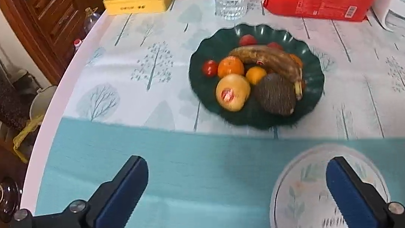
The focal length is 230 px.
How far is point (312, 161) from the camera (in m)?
0.333
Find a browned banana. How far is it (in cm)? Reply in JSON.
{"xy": [266, 59], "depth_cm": 37.4}
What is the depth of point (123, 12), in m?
0.534
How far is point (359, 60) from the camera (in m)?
0.461
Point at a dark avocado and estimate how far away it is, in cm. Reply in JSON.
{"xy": [275, 95], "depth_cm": 33.5}
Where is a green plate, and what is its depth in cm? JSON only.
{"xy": [312, 82], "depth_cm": 39.7}
